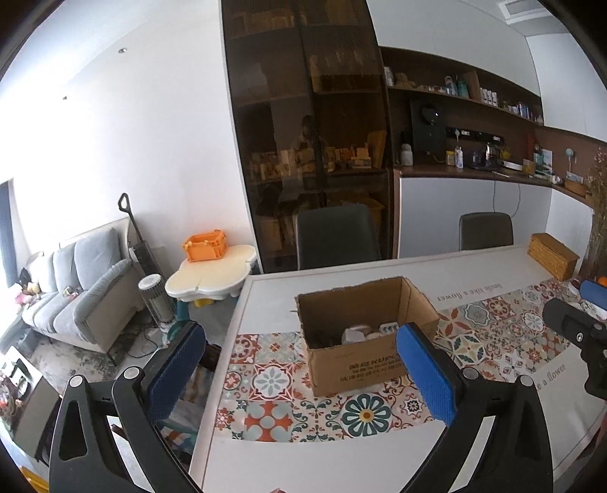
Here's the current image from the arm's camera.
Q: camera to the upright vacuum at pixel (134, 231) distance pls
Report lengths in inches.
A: 64.6 inches
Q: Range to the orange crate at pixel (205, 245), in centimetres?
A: 154.8 centimetres
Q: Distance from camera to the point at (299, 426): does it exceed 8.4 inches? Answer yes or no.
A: yes
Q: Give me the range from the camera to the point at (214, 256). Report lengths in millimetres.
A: 1586 millimetres
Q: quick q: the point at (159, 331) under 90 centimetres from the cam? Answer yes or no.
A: no
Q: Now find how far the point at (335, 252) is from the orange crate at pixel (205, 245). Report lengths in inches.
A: 37.5 inches
